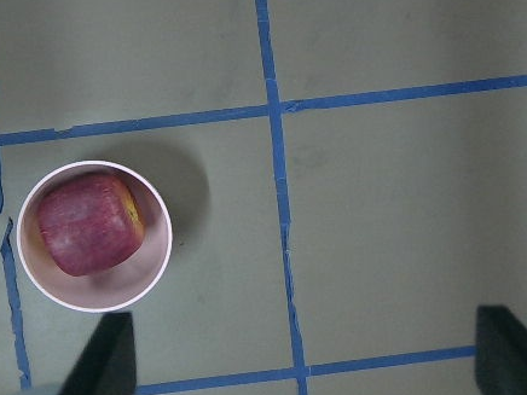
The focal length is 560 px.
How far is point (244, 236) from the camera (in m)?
0.491
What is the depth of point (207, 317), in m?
0.497
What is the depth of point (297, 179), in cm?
48.7
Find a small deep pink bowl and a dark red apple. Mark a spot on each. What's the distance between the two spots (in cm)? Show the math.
Small deep pink bowl: at (119, 286), depth ≈ 46.7 cm
Dark red apple: at (90, 221), depth ≈ 42.8 cm
Offset in the image plane ≈ 6.3 cm
Depth offset = 46.7 - 42.8 = 3.9 cm
Total distance = √(offset in the image plane² + depth offset²) = √(6.3² + 3.9²) = 7.4 cm
